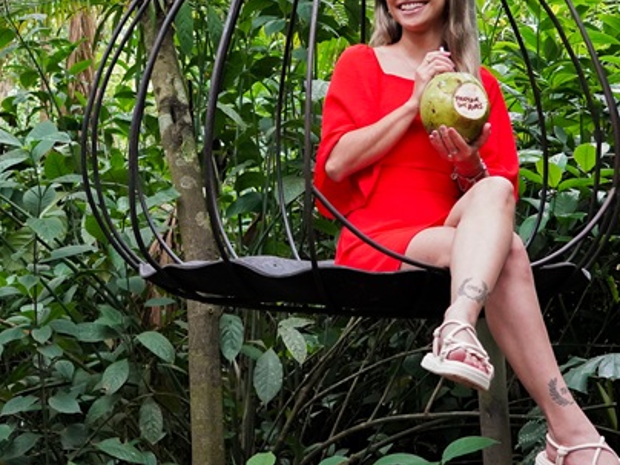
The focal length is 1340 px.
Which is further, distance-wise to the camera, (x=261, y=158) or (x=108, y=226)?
(x=261, y=158)

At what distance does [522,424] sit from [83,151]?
65.9 inches

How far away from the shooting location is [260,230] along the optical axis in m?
3.40

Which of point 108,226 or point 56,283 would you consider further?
point 56,283

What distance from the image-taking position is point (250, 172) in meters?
3.43

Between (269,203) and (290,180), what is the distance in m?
0.08

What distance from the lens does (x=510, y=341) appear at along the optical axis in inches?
103

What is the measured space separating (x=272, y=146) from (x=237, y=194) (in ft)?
0.97

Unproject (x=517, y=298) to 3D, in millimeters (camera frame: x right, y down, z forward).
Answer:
(388, 121, 2588)

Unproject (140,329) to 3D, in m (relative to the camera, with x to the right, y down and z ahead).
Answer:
(-0.45, 0.25, 3.52)

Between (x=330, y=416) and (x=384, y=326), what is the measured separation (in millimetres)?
367

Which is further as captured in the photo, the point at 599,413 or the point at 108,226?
the point at 599,413

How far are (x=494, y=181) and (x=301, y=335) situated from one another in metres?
0.91

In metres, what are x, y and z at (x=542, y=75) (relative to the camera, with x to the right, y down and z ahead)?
(0.59, -0.40, 3.49)

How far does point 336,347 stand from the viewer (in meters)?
3.44

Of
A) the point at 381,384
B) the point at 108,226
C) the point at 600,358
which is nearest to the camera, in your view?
the point at 108,226

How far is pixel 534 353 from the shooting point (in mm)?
2620

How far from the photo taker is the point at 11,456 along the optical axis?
3.45 meters

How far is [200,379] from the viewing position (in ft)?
10.8

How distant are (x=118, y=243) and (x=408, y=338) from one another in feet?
4.66

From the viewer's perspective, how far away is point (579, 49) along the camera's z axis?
11.7ft

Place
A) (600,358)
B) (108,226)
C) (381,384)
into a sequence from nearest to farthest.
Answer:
(108,226) < (600,358) < (381,384)

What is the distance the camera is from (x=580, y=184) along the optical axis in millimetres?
3323
